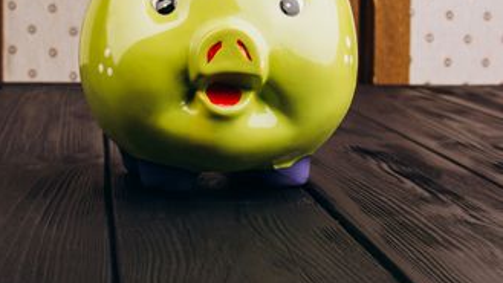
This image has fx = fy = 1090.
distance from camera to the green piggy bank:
49.8 centimeters
